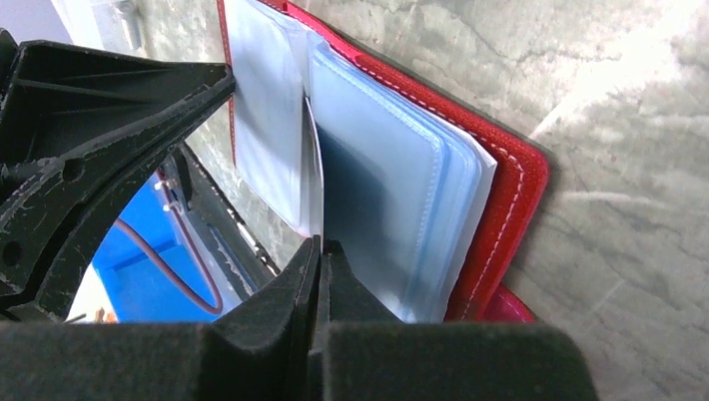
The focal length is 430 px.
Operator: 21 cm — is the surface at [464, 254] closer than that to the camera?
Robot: yep
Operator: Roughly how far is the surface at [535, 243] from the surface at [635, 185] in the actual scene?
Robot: The distance of the surface at [535, 243] from the surface at [635, 185] is about 27 mm.
